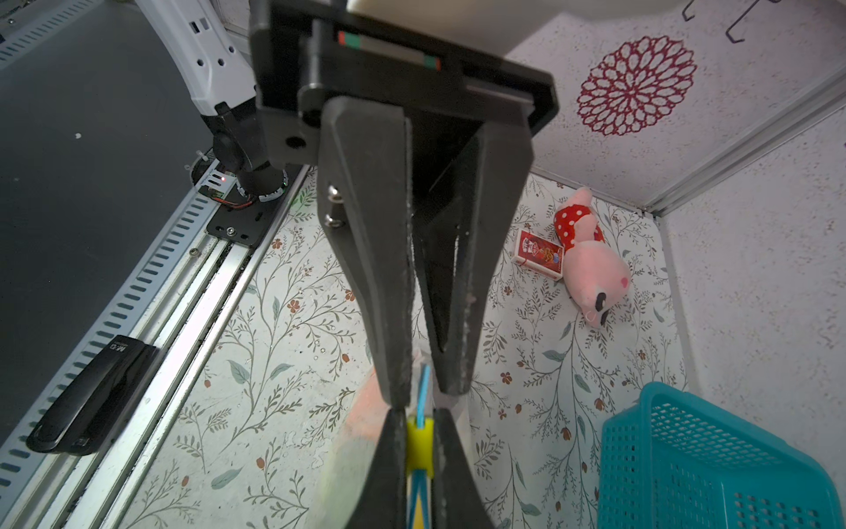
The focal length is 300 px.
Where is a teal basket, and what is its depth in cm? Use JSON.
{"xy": [694, 469], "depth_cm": 42.9}
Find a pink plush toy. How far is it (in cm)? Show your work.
Position in the image: (595, 270)
Opposite edges: (563, 208), (611, 306)
Size in pixels = sqrt((611 - 563)^2 + (306 - 208)^2) = 109 px
Physical size: about 16.8 cm
Depth = focal length * physical size / size in pixels = 300 * 16.8 / 109 = 46.2 cm
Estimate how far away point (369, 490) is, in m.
0.063
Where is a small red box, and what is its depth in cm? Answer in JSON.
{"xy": [539, 254], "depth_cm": 50.8}
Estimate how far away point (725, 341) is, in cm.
50.1
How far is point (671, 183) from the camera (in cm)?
65.0
